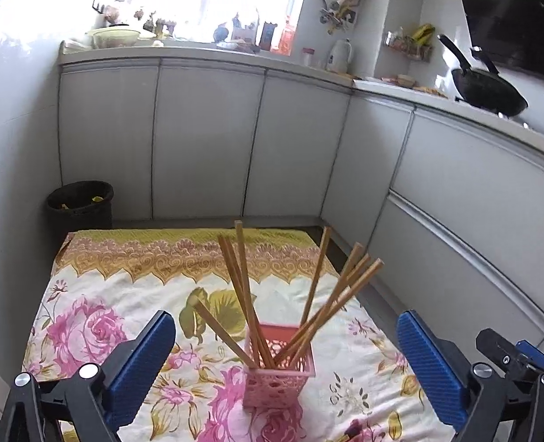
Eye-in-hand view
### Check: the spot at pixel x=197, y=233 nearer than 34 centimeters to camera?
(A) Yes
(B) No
(B) No

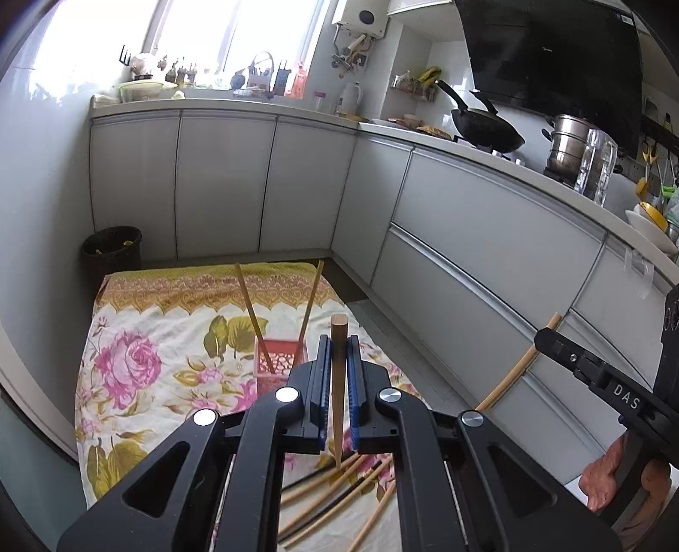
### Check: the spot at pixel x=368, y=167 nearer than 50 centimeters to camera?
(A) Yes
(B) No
(B) No

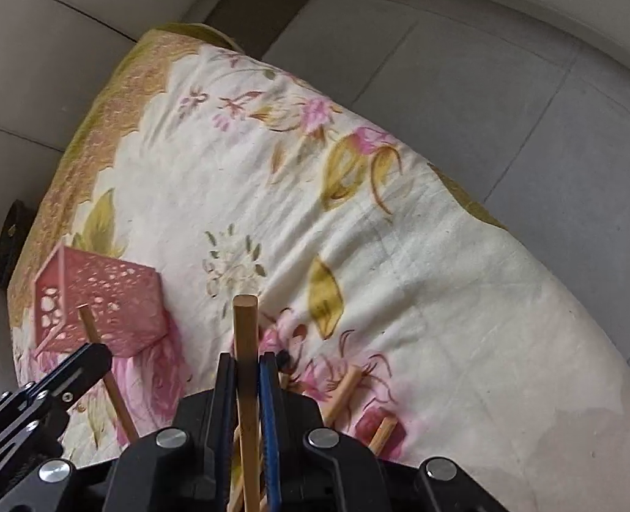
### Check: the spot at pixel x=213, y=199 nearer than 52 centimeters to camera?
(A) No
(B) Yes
(B) Yes

